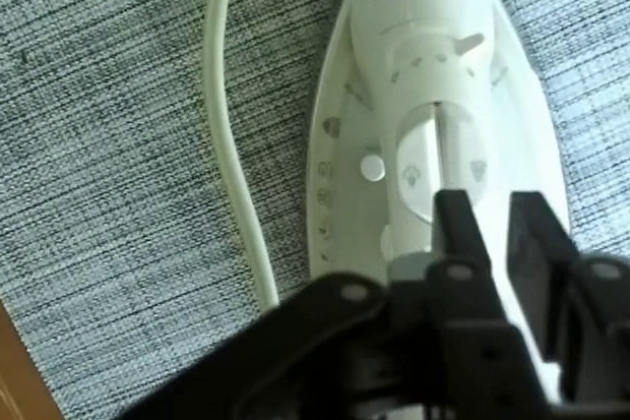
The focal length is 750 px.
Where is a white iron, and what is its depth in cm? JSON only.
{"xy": [431, 115], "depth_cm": 21.5}
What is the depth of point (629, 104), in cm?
33.3
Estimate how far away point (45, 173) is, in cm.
35.2
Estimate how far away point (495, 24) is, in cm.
28.6
